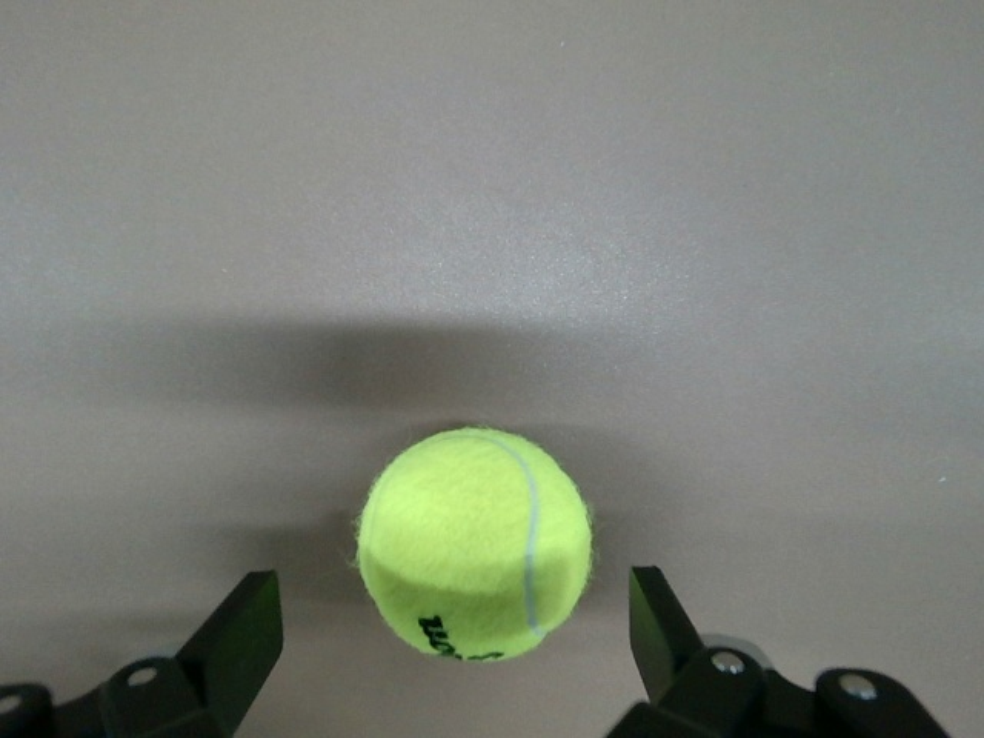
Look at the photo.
Gripper needs to face the yellow-green tennis ball seen at 472,523. What's the shift across and up/down in centimeters? No need to be exact.
Answer:
right by 0 cm; up by 2 cm
